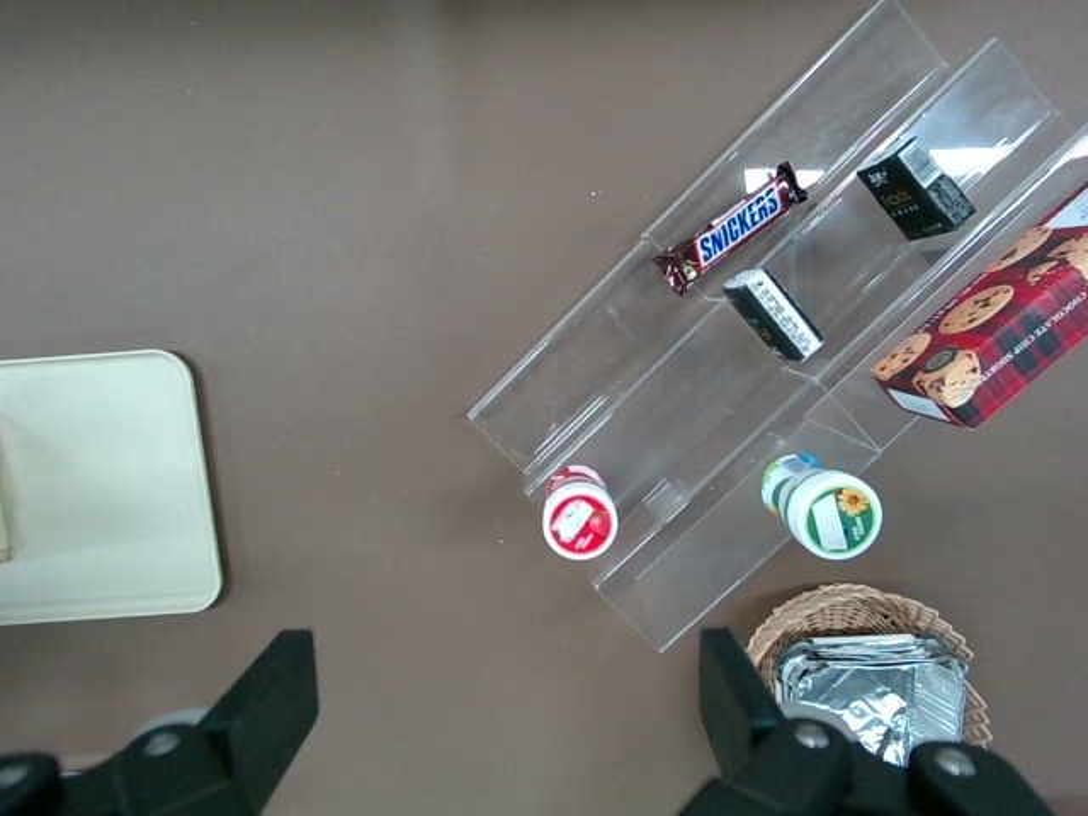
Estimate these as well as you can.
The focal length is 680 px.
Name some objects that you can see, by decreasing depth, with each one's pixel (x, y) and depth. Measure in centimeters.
- clear plastic tiered shelf: [682, 412]; 63.0 cm
- wicker basket: [830, 609]; 62.8 cm
- candy bar: [687, 260]; 53.8 cm
- small black box: [908, 184]; 45.2 cm
- small black box: [755, 294]; 44.4 cm
- white cup red lid: [580, 521]; 43.4 cm

